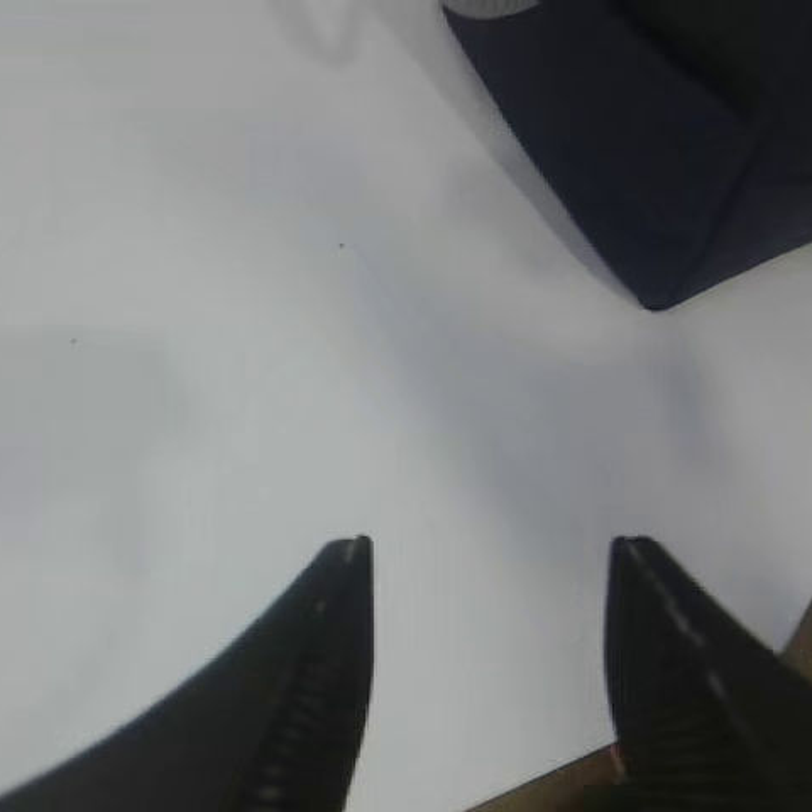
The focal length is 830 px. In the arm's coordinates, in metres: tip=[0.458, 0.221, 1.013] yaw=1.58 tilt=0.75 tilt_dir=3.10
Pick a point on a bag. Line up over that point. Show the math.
Bag: pixel (709, 136)
Spot straight below the gripper: (451, 680)
Error right in the image: about 0.085 m
Error up in the image: about 0.178 m
Image right, in the arm's axes = (cos(yaw), sin(yaw)) = (cos(1.58), sin(1.58)) = (-0.009, 1.000)
Image up, in the arm's axes = (-sin(yaw), cos(yaw)) = (-1.000, -0.009)
Move = error right * image right + error up * image up = 0.085 * (-0.009, 1.000) + 0.178 * (-1.000, -0.009) = (-0.179, 0.083) m
Goal = tip + move = (0.458, 0.221) + (-0.179, 0.083) = (0.279, 0.304) m
Length of the move = sqrt((-0.179)^2 + 0.083^2) = 0.197 m
Lined up before the move (within 0.02 m)? 0.197 >= 0.02, so no
